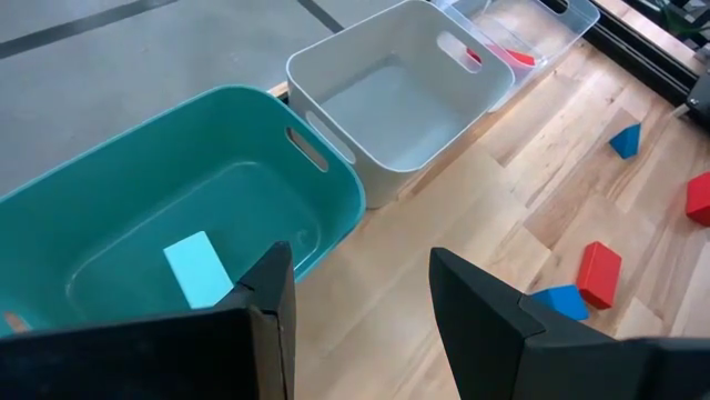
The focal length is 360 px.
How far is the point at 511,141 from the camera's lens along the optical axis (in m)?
0.419

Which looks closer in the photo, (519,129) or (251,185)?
(251,185)

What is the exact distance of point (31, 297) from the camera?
215mm

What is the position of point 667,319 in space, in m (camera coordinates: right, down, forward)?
(0.309, 0.116, 0.355)

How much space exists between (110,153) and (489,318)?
250mm

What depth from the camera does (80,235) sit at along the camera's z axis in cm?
24.7

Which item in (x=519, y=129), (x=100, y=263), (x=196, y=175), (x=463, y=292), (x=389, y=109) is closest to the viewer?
(x=463, y=292)

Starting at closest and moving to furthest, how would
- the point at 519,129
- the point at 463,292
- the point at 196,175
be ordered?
the point at 463,292
the point at 196,175
the point at 519,129

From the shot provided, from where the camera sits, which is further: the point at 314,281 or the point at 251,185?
the point at 251,185

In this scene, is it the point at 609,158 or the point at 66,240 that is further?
the point at 609,158

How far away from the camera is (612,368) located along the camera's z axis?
0.041 m

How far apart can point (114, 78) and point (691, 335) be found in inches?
66.71

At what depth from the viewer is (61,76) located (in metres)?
1.290

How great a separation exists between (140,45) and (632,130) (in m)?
1.663

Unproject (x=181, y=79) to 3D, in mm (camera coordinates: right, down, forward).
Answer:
(-692, -487, 1404)

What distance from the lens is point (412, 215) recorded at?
1.126 ft

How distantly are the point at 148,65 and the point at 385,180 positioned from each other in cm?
150.2

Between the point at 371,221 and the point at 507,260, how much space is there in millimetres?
138

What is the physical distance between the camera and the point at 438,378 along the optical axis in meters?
0.281

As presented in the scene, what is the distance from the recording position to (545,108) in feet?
1.516

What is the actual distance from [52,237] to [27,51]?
158.2cm

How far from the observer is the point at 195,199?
0.980 feet

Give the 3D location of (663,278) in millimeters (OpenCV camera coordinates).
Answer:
(326, 80, 377)
